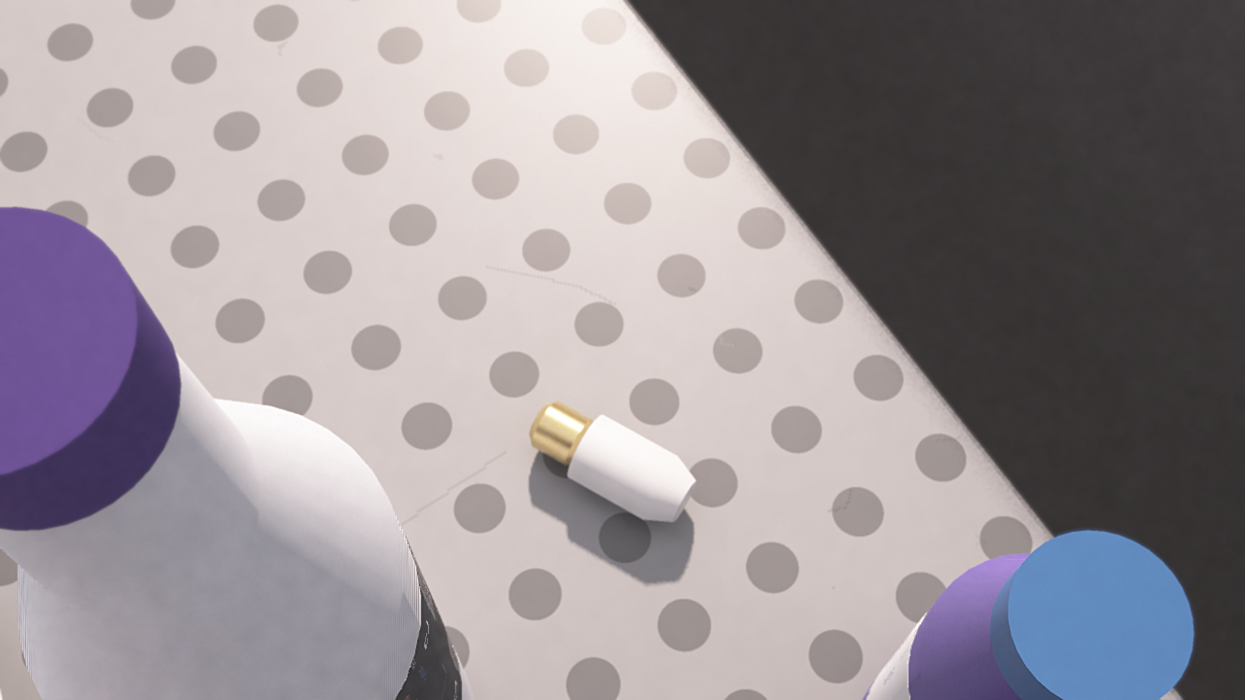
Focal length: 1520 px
Which is farther away in this picture, pixel (x=72, y=245) or the plug located at (x=614, y=462)?
=> The plug located at (x=614, y=462).
Distance of the plug located at (x=614, y=462) relative to pixel (x=557, y=403)?
=> 2.2 centimetres.
which of pixel (x=233, y=610) and pixel (x=134, y=299) does the camera see from farther away
=> Pixel (x=233, y=610).
From where this photo was taken, how far away is pixel (x=557, y=403)?
=> 38.4 centimetres.
Is pixel (x=1013, y=575) nearer the camera than pixel (x=253, y=549) is? (yes/no)
=> No.
